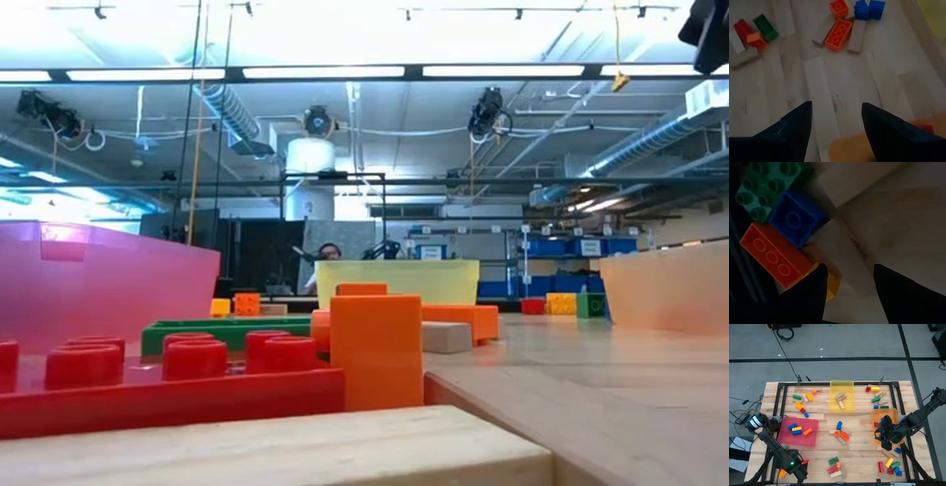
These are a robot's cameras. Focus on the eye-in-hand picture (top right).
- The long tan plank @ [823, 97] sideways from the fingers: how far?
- Probably 1.4 cm left.
